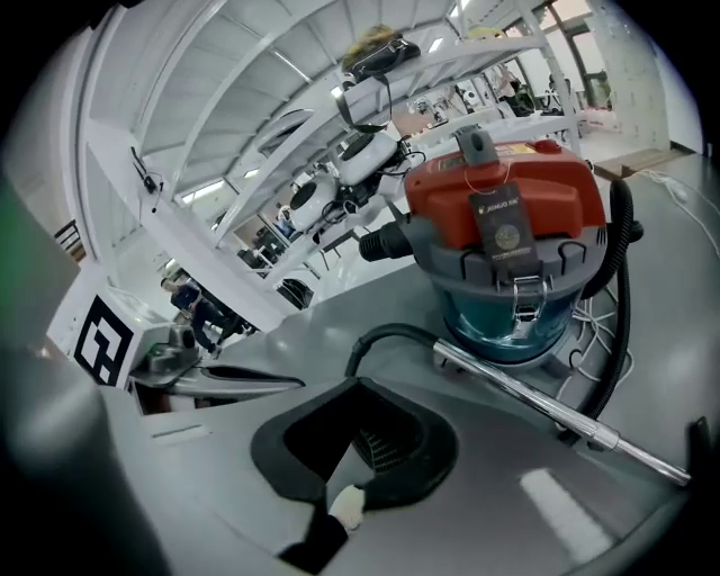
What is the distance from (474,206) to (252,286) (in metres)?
1.281

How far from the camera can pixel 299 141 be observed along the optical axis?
1.621ft

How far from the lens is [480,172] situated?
13.1cm

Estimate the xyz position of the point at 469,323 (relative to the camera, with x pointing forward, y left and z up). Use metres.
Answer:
(0.308, -0.224, -0.062)

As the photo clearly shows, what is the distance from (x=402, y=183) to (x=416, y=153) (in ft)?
0.739

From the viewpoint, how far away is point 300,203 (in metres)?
0.761

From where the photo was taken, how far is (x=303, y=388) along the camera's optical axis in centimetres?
13.5

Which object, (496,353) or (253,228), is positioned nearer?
(496,353)

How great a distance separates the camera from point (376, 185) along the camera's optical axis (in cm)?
62.9

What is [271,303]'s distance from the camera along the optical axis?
1.188m

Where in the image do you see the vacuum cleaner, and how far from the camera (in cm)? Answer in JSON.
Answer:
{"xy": [506, 253], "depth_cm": 13.7}

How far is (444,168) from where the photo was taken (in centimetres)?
17.8

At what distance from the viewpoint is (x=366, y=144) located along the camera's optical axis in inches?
22.00

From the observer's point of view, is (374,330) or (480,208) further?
(374,330)

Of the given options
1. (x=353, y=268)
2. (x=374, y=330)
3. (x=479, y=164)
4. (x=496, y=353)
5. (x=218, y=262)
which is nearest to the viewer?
(x=479, y=164)

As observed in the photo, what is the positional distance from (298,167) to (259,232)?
4229 millimetres

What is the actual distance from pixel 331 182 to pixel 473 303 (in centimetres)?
87.1

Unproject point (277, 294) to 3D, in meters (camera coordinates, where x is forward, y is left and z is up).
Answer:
(1.259, 0.648, -0.010)
